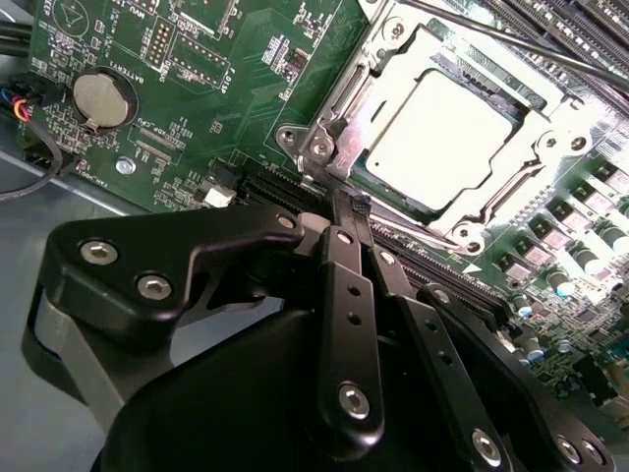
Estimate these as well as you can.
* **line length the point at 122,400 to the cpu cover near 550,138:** 15.3 centimeters
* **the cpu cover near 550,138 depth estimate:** 13.9 centimeters
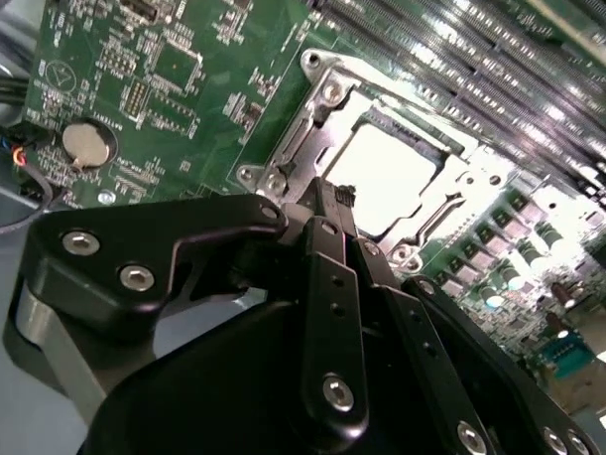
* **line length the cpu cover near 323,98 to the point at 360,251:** 6.5 centimeters
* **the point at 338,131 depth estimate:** 15.7 centimeters
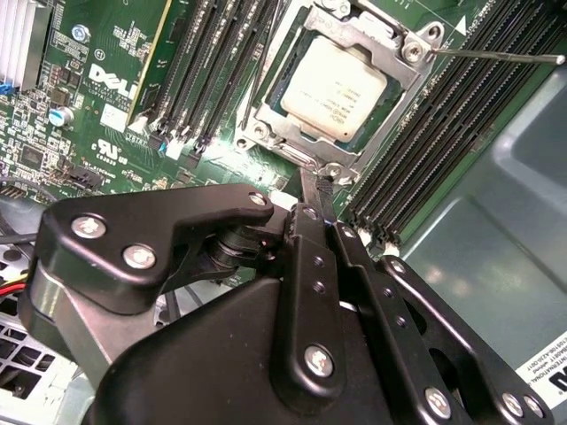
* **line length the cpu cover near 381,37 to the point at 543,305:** 13.0 centimeters
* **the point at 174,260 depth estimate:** 9.5 centimeters
